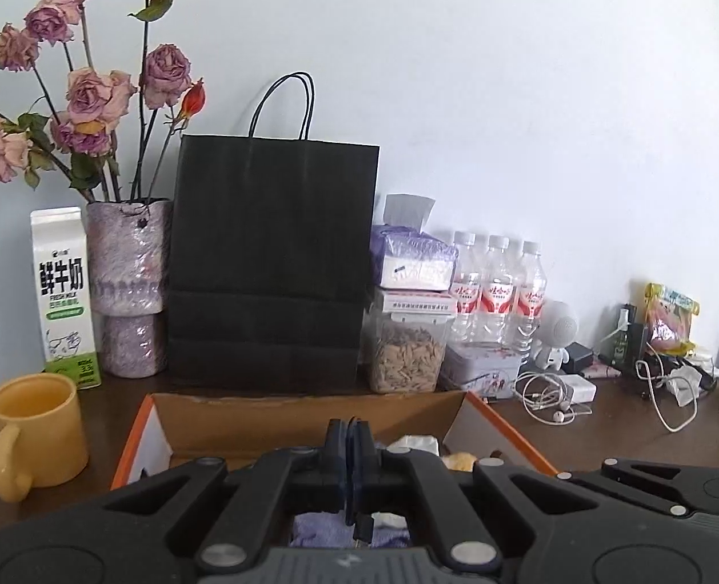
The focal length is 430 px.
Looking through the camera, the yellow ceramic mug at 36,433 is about 269 mm away.
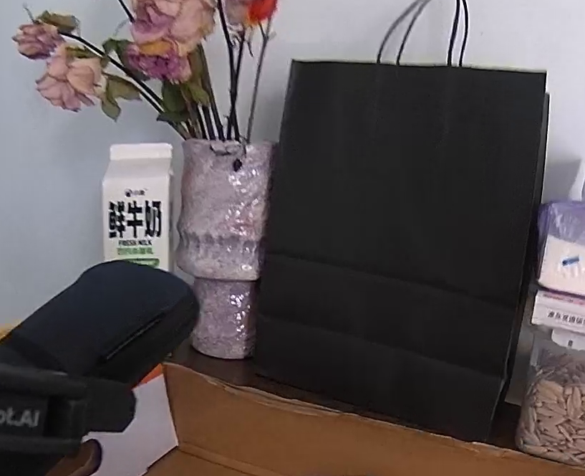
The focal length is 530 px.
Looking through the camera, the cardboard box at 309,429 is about 334 mm away.
